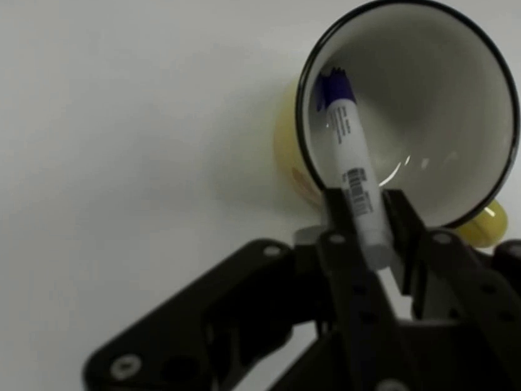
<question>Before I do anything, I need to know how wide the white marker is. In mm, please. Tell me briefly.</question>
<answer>It measures about 12 millimeters.</answer>
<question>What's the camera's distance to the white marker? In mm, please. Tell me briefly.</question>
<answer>That's 170 millimeters.</answer>
